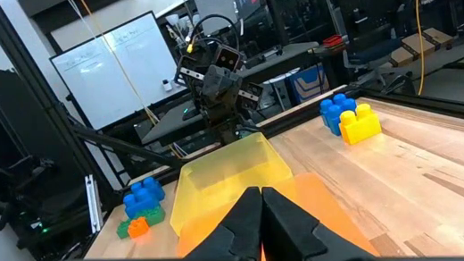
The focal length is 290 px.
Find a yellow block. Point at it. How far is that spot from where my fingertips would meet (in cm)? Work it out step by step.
Where the fingertips would meet: at (264, 198), depth ≈ 10.9 cm
Yellow block: at (360, 127), depth ≈ 53.2 cm
Forward = object depth − fingertip depth = 53.2 − 10.9 = 42.3 cm
Right of the fingertips ≈ 21.6 cm
Down from the fingertips ≈ -5.8 cm
Distance = √(forward² + right² + down²) = √(42.3² + 21.6² + (-5.8)²) = 47.8 cm
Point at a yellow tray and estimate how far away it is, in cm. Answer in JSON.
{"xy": [243, 165], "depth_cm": 64.4}
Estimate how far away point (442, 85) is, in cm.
274.2
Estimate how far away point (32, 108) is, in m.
2.83
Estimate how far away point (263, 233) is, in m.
0.09
